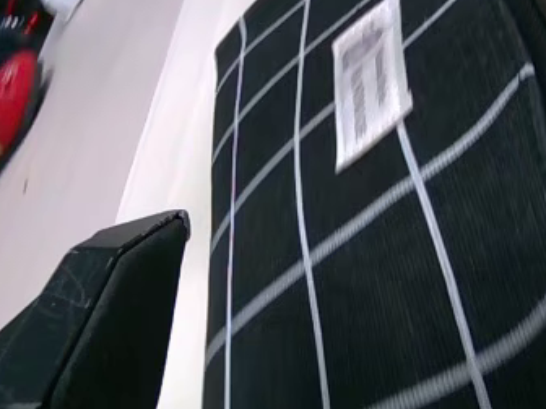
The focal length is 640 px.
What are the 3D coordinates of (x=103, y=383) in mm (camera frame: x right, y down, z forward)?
(-18, 20, 72)

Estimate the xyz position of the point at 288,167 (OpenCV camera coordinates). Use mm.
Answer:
(5, -10, 176)

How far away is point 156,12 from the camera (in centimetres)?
41.8

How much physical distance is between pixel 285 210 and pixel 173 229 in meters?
0.070

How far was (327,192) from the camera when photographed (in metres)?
0.156

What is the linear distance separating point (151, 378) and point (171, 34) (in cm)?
31.4

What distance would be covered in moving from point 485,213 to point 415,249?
17mm

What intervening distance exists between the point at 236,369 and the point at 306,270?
0.031 meters

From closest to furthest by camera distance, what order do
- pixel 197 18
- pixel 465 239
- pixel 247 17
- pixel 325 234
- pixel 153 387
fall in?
pixel 153 387 → pixel 465 239 → pixel 325 234 → pixel 247 17 → pixel 197 18

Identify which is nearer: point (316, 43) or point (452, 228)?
point (452, 228)

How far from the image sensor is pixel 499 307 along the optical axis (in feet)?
0.322

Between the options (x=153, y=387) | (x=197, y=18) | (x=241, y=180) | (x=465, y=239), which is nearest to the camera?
(x=153, y=387)

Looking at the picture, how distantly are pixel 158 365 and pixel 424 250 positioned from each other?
0.056 metres

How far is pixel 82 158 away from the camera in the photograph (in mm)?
419

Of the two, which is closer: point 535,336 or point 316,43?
point 535,336

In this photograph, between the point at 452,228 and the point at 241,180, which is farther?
the point at 241,180

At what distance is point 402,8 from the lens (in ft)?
0.576

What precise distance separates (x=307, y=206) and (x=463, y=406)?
7.4 cm

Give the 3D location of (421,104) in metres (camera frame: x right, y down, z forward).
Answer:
(0.033, -0.022, 0.139)

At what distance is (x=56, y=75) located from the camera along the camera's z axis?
2.028 feet

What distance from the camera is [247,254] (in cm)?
17.5

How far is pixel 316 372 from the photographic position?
5.23 inches

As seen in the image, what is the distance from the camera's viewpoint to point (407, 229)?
0.127m
